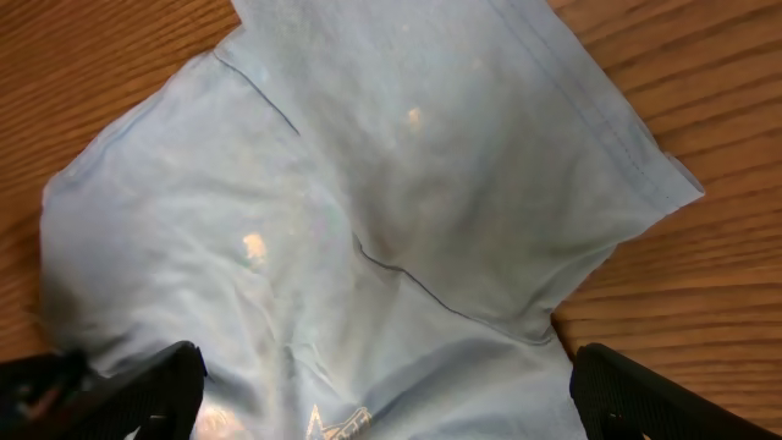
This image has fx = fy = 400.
Question: In the direction the gripper is pointing, how far off is the T-shirt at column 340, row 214?
1) 6.5 centimeters
2) 10.7 centimeters
Answer: 2

Question: Relative to the gripper, is the T-shirt on the left?
1) No
2) Yes
Answer: 2

